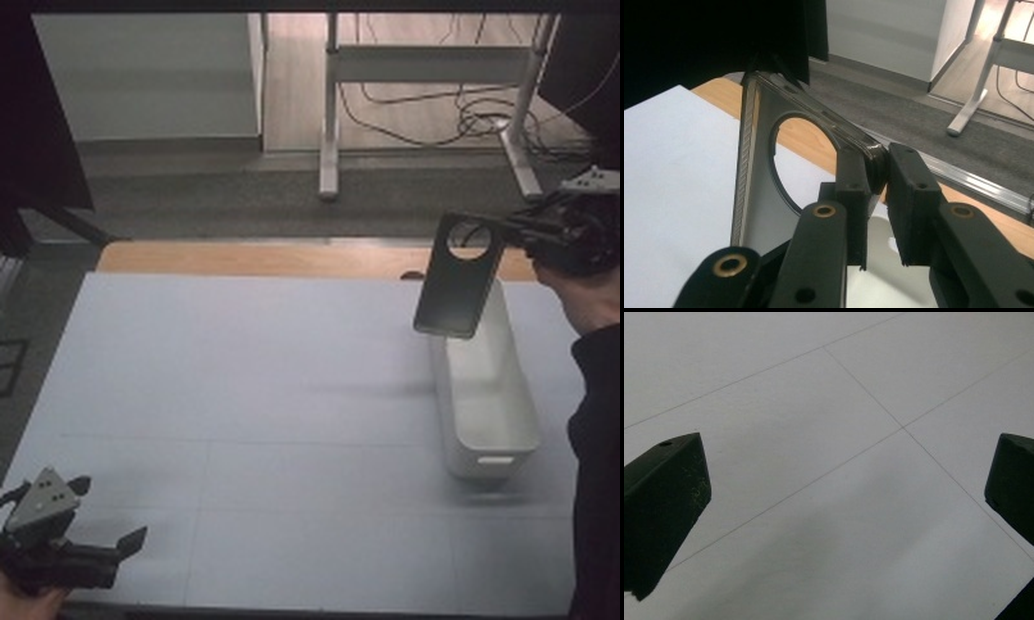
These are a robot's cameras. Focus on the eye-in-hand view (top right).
> Measure the surface at 660,120 to the plate at 752,186, straight line.
Approx. 490 mm
> What depth does the camera see the surface at 708,97 at?
Approx. 647 mm
> Is the plate at 752,186 in excess of 300 mm from the lens? Answer yes or no.
No
> What is the distance between the camera and the surface at 965,49?
Approx. 2140 mm
> What distance separates the surface at 660,120 from the camera?
Approx. 554 mm
> If you measured straight from the surface at 661,44 to the surface at 697,113 with a ruler, what would you get?
Approx. 780 mm
> how far is it the surface at 708,97 to the surface at 855,293
Approx. 537 mm
